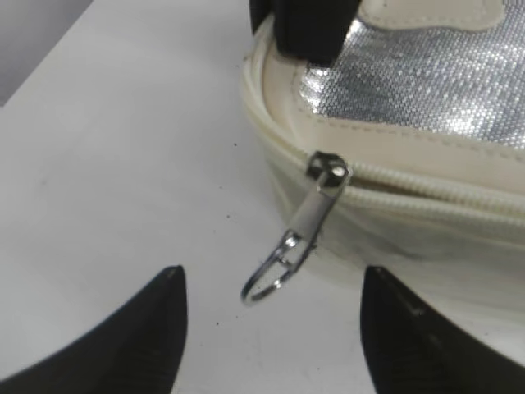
If you average the pixel positions of the silver slider at pixel (328,172) and the cream zipper at pixel (426,192), is the result to the left or right of the cream zipper at pixel (426,192)? Answer: left
If a sideways scanning beam hits the silver slider at pixel (328,172) after the cream zipper at pixel (426,192), is it travelling toward the left or right? Answer: left
